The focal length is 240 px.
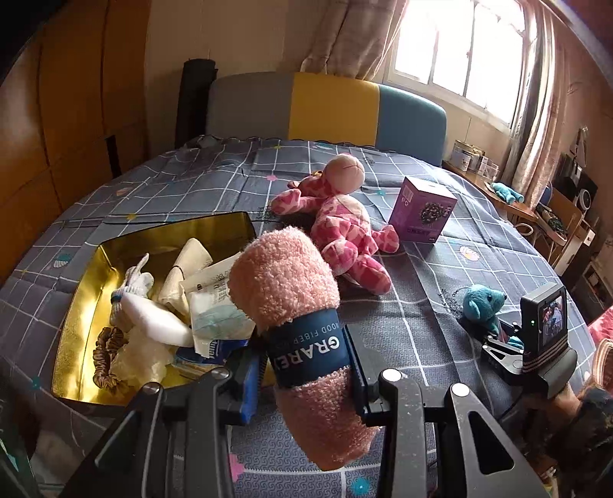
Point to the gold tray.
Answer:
(77, 307)

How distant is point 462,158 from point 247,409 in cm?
153.7

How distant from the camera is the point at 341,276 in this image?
13.65 inches

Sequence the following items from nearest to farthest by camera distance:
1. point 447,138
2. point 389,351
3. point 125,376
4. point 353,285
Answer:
point 125,376
point 389,351
point 353,285
point 447,138

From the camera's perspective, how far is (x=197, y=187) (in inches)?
20.72

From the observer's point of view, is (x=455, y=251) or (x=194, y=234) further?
(x=455, y=251)

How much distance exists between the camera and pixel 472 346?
260 mm

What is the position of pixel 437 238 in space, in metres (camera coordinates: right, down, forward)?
(0.288, -0.063, 0.446)

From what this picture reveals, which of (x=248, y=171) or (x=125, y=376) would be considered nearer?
(x=125, y=376)

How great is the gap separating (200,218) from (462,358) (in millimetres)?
440

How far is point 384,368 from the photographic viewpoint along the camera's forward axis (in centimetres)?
8.2

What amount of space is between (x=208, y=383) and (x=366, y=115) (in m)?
1.079

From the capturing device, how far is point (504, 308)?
331 millimetres

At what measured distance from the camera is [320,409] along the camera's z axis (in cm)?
8.1

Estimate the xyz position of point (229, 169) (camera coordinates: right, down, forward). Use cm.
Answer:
(-20.9, -27.2, 59.5)

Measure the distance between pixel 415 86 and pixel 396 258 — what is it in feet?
4.113

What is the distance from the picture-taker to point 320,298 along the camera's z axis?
0.316ft

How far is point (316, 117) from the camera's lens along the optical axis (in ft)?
2.772
